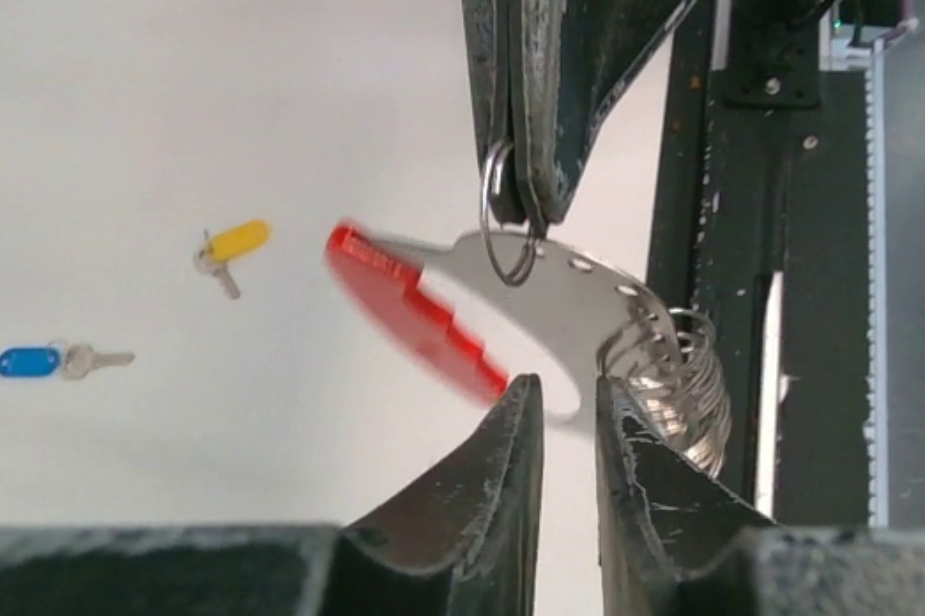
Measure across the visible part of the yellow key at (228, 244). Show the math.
Real size: about 5.1 cm
Endpoints: (205, 255), (268, 227)
Apparent size = sqrt((268 - 205)^2 + (255 - 227)^2) = 69 px
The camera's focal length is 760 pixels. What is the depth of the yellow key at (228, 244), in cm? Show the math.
Distance from the camera = focal length * real size / apparent size = 760 * 5.1 / 69 = 56.2 cm
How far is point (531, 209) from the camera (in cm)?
12.2
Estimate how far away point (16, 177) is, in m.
0.612
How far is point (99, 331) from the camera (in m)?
0.556
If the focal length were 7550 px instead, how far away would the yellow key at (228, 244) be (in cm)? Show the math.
Distance from the camera = focal length * real size / apparent size = 7550 * 5.1 / 69 = 558.0 cm
